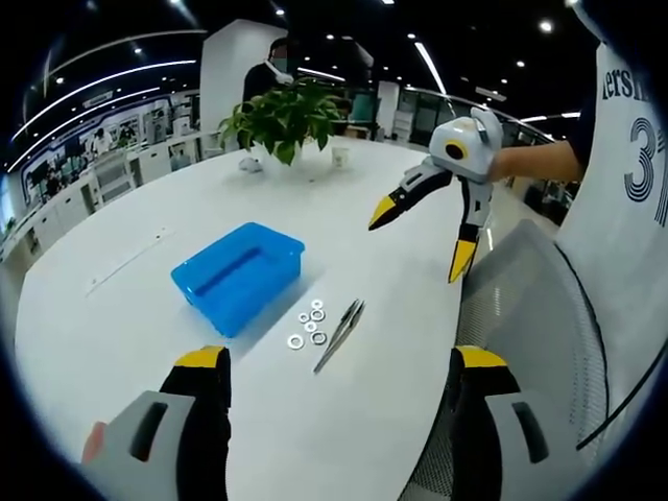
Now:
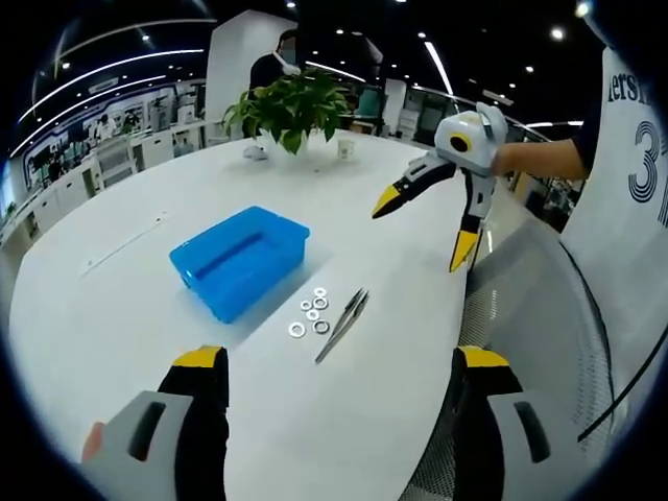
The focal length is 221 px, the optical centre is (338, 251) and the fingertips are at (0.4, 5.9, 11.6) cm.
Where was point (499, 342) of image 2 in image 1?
[497, 343]
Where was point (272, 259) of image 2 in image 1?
[270, 274]
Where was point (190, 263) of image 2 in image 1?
[191, 280]
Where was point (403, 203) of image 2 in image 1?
[399, 213]
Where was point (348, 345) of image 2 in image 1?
[346, 355]
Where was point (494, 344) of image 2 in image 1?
[492, 345]
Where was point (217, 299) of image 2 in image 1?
[219, 314]
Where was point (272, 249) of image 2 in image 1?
[270, 265]
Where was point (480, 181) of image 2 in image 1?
[477, 188]
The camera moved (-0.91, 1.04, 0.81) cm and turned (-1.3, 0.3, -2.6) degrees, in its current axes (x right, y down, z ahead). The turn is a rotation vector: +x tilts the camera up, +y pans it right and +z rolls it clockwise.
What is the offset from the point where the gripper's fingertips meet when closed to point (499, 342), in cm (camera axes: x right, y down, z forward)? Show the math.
Same point in image 1: (497, 343)
Lens distortion: too large to triangulate
Estimated depth ≈ 21.2 cm
Right of the camera ≈ 21.0 cm
Down from the camera ≈ 11.9 cm
Offset = (right, down, depth) − fingertips = (21.0, 11.9, 21.2) − (0.4, 5.9, 11.6) = (20.6, 6.0, 9.6) cm
Between the fingers? no
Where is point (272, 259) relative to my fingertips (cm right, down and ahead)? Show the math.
Same point in image 1: (270, 274)
Lens distortion: small
Corrected for the turn = (270, 274) rotated by (1.3, -0.3, 2.6) degrees = (268, 266)
Parallax in y = 266 − 259 = 7 px, too small to triangulate
Estimated depth ≈ 25.6 cm
Right of the camera ≈ -7.8 cm
Down from the camera ≈ 0.9 cm
Offset = (right, down, depth) − fingertips = (-7.8, 0.9, 25.6) − (0.4, 5.9, 11.6) = (-8.2, -5.0, 14.0) cm
Between the fingers? no
